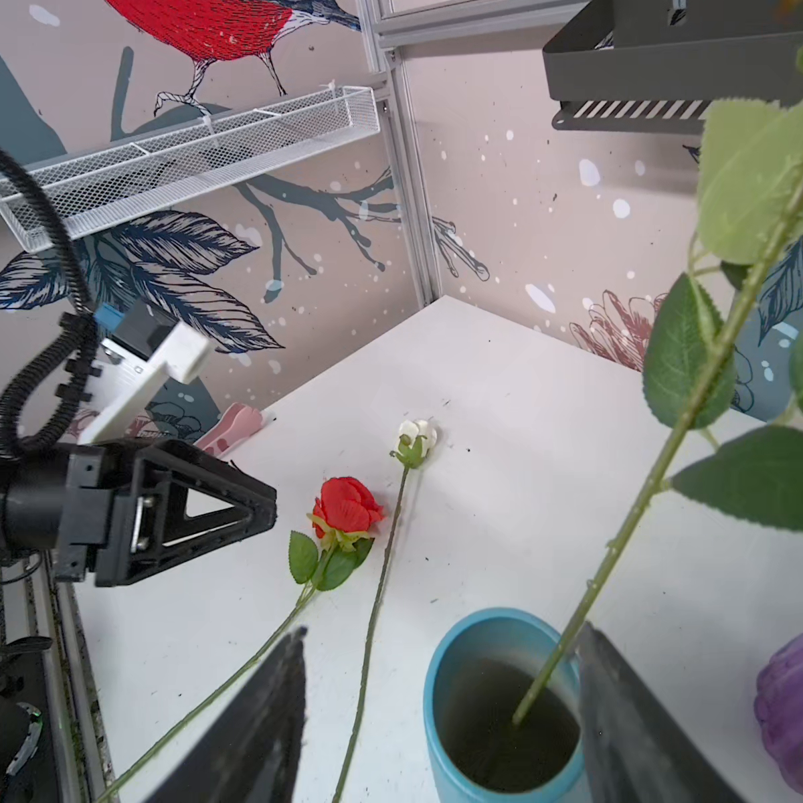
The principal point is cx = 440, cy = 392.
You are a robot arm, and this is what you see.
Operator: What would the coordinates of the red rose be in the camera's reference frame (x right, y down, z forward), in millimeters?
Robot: -102, 116, 491
